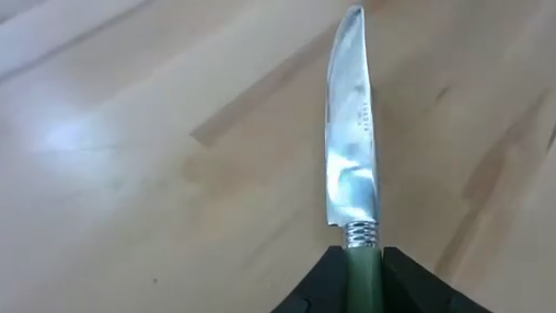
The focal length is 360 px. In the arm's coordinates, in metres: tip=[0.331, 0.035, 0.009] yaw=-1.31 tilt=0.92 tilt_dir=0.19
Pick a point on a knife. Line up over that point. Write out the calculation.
Knife: at (350, 208)
Spot straight below the gripper: (364, 262)
Offset right in the image ≈ -0.005 m
Offset up in the image ≈ 0.018 m
Image right, in the arm's axes = (cos(yaw), sin(yaw)) = (cos(-1.31), sin(-1.31)) = (0.258, -0.966)
Image up, in the arm's axes = (-sin(yaw), cos(yaw)) = (0.966, 0.258)
Move = offset right × image right + offset up × image up = -0.005 × (0.258, -0.966) + 0.018 × (0.966, 0.258) = (0.016, 0.009) m
Target = tip + move = (0.331, 0.035) + (0.016, 0.009) = (0.347, 0.044) m
Length of the move = √(0.016² + 0.009²) = 0.018 m
Lined up before moving (within 0.02 m)? 0.018 < 0.02, so yes
